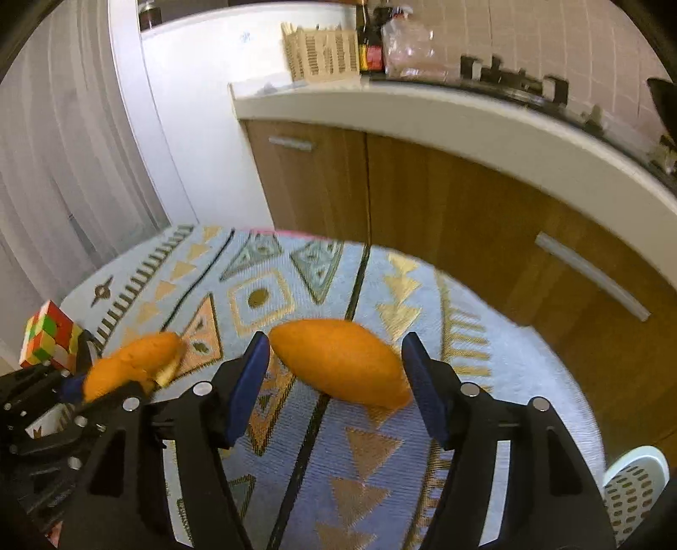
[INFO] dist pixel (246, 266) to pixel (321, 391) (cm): 12.3
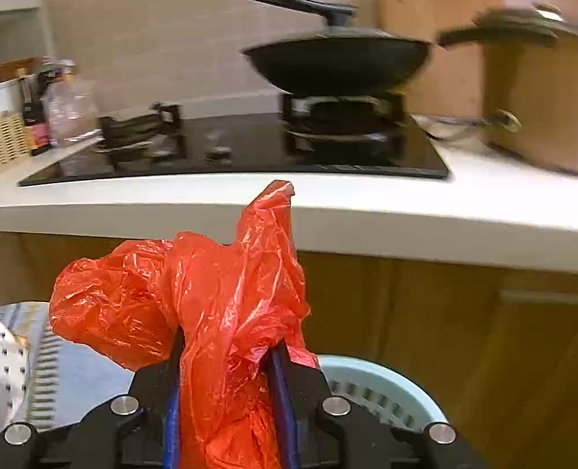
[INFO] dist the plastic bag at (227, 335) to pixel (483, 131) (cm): 60.4
